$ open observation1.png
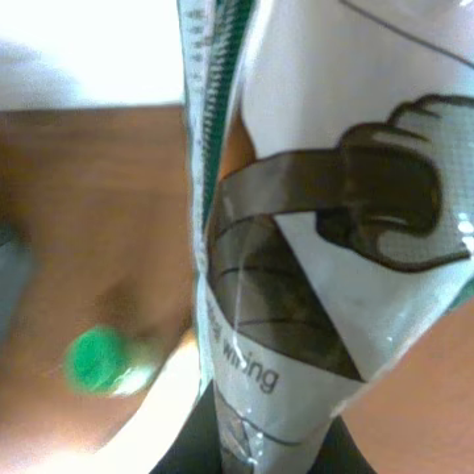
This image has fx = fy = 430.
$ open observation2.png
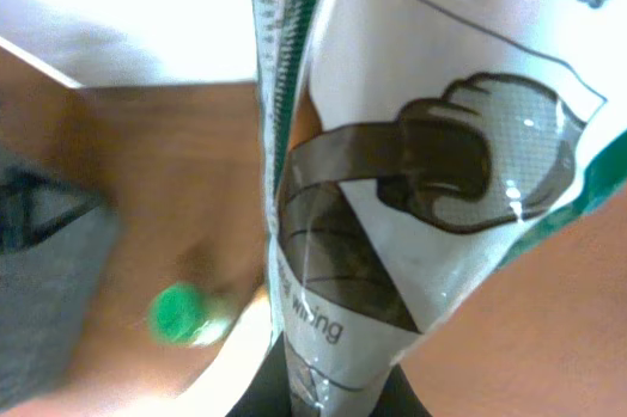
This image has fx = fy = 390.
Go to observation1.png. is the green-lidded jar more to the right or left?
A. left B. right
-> A. left
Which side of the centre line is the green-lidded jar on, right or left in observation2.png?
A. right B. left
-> B. left
